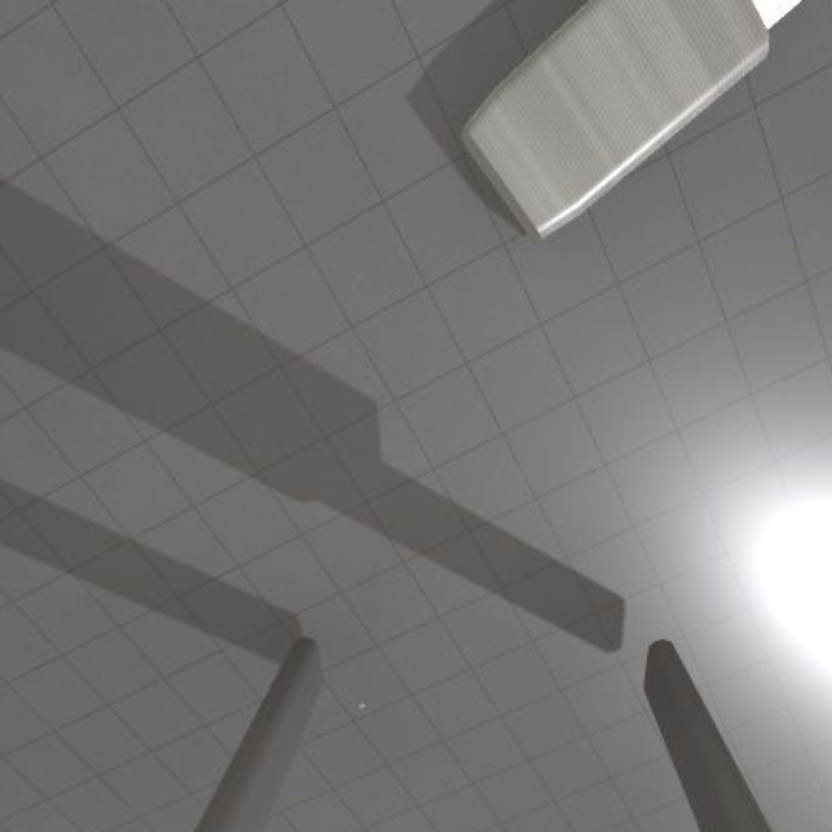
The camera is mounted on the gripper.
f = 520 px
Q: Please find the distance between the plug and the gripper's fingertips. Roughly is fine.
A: around 90 mm
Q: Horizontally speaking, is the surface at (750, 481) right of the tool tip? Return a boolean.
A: true
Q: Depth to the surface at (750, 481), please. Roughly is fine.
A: around 92 mm
